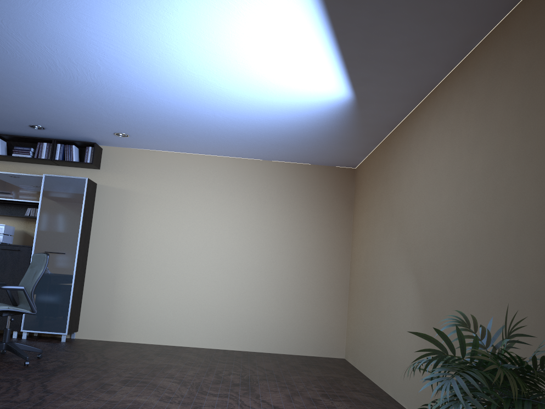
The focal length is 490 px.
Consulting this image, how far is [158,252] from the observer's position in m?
7.59

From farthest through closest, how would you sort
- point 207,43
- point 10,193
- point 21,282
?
point 10,193 → point 21,282 → point 207,43

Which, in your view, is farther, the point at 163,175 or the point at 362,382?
the point at 163,175

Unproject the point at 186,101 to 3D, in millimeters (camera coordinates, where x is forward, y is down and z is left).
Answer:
(5508, -1162, 965)

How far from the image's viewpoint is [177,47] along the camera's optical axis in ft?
13.9

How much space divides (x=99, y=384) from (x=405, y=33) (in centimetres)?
410

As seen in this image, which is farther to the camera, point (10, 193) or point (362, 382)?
point (10, 193)

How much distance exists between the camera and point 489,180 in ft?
11.1

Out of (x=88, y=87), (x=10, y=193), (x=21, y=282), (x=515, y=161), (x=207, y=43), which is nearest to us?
(x=515, y=161)

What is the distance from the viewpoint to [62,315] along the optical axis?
273 inches

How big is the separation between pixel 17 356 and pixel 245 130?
3866 mm

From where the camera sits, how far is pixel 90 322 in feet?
24.2

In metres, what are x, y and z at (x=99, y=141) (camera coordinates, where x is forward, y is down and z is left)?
(7.55, -0.98, 2.68)

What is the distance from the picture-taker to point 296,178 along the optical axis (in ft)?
25.9

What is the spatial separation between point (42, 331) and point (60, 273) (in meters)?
0.84

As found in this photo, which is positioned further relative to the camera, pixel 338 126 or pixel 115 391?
pixel 338 126

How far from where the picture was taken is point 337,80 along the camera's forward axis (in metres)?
4.63

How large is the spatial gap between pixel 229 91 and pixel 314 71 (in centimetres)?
105

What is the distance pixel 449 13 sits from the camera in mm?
3406

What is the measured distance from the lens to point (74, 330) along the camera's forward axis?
23.6ft

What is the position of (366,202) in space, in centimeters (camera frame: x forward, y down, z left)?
(700, -3, -135)

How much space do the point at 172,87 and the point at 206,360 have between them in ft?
11.4

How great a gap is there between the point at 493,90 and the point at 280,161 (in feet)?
15.4
